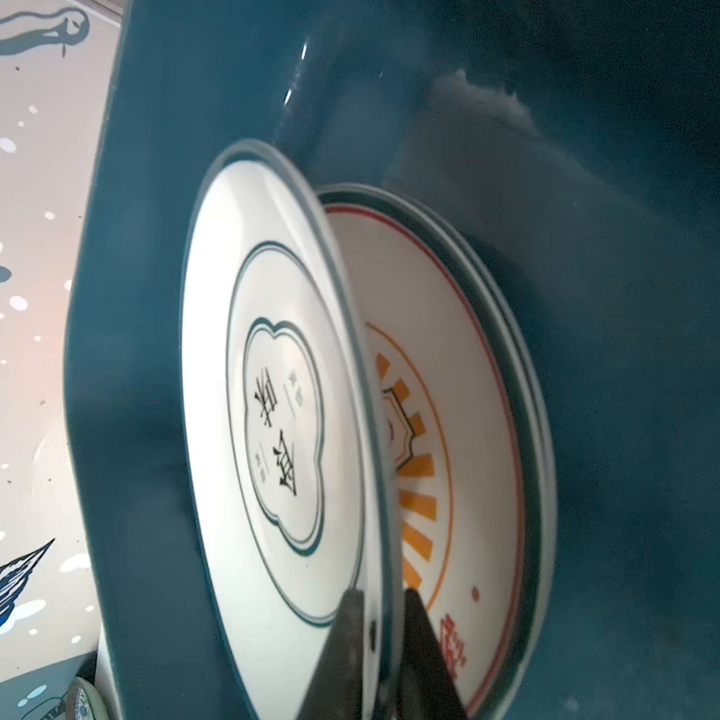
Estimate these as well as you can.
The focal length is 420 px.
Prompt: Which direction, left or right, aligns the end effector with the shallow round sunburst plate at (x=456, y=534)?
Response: Right.

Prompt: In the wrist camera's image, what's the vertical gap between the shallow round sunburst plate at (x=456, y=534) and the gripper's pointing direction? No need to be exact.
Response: 4 mm up.

